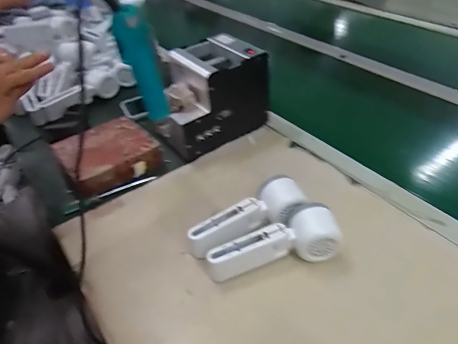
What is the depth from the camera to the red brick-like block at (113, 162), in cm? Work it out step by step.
Opposite edges: (67, 173), (152, 137)
Real size across the line of sight ~ 16.1 cm
Size in pixels = sqrt((152 - 67)**2 + (173 - 137)**2) = 92 px
Focal length ~ 360 px
Depth = focal length * real size / size in pixels = 360 * 16.1 / 92 = 63.0 cm
